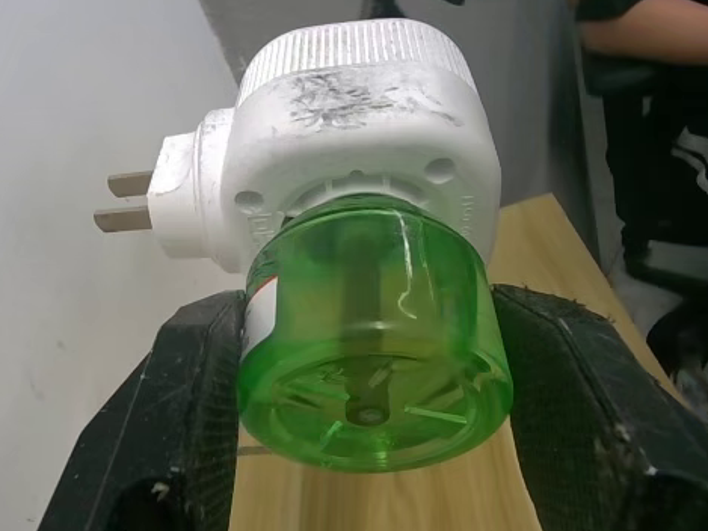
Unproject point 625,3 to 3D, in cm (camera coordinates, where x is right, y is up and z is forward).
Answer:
(32.3, 31.1, 71.8)

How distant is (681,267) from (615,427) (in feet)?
3.256

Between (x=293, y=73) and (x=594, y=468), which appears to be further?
(x=293, y=73)

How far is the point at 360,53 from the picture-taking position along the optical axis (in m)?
0.103

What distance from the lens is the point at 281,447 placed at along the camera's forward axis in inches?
3.65

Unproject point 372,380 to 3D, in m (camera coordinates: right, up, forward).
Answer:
(0.002, -0.016, 0.082)

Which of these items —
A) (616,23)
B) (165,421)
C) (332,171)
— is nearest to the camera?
(165,421)

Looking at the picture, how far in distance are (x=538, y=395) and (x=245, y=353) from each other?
0.041 meters

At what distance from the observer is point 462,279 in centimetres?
8.5

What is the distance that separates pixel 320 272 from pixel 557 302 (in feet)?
0.109

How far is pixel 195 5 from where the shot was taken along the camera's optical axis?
662 mm

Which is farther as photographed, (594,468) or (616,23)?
(616,23)

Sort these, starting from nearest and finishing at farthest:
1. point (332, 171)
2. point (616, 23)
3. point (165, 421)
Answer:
point (165, 421), point (332, 171), point (616, 23)

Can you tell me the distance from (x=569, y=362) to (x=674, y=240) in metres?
0.953

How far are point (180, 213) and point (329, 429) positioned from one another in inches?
1.87

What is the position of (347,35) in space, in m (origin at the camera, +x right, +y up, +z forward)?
(-0.001, 0.041, 0.107)

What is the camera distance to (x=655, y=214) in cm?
90.4

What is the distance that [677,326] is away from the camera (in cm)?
97.6

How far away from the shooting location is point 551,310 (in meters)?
0.082

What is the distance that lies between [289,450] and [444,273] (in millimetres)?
37

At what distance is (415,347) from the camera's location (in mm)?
77

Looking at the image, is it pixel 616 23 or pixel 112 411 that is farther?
pixel 616 23

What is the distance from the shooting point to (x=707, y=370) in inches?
35.00
